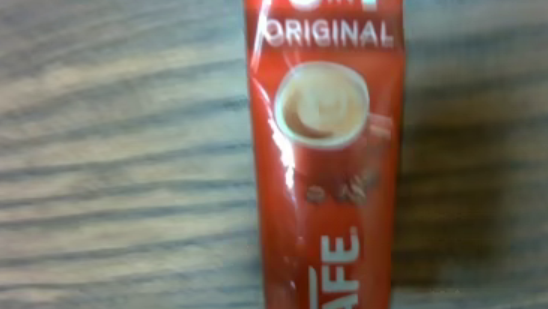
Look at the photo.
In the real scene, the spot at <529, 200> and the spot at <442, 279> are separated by 0.026 meters, point to point.
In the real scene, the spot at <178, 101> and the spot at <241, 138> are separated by 0.016 meters, point to point.
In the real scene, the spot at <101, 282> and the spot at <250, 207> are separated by 0.044 meters, point to point.
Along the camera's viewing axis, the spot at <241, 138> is 0.110 meters out.
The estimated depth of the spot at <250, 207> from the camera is 0.112 meters.
